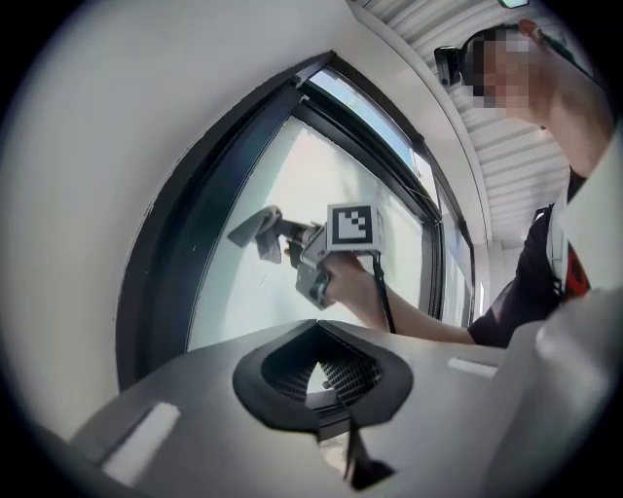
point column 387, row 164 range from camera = 0.45m
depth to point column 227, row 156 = 0.19m
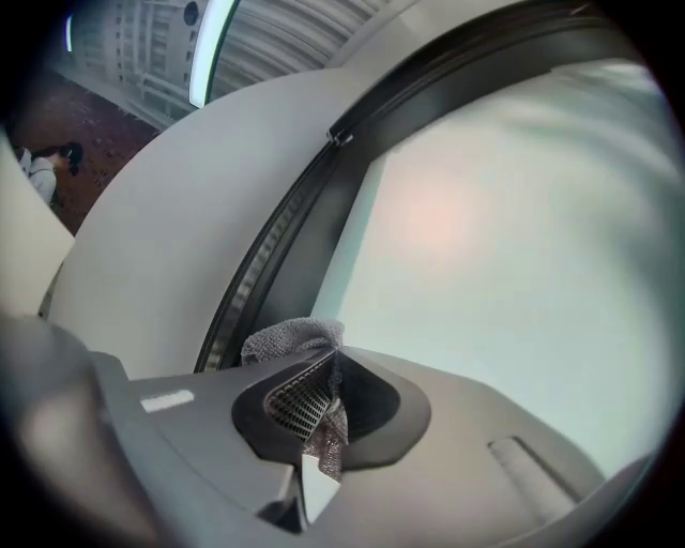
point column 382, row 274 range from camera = 0.14m
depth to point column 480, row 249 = 0.08m
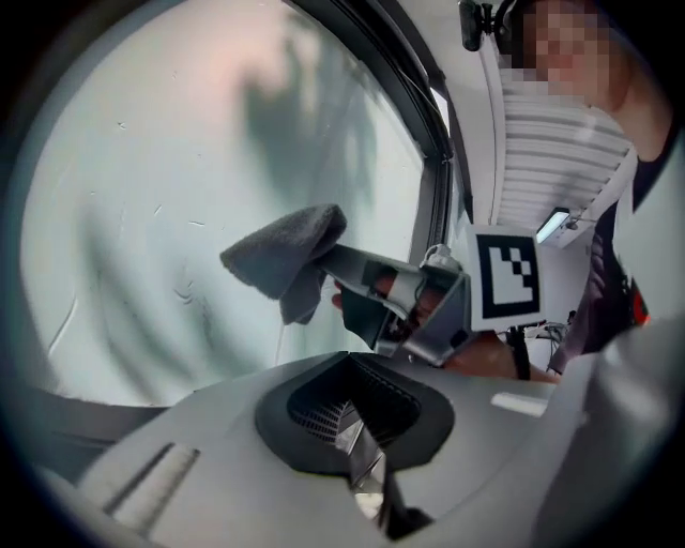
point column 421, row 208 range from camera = 0.51m
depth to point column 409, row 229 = 0.49m
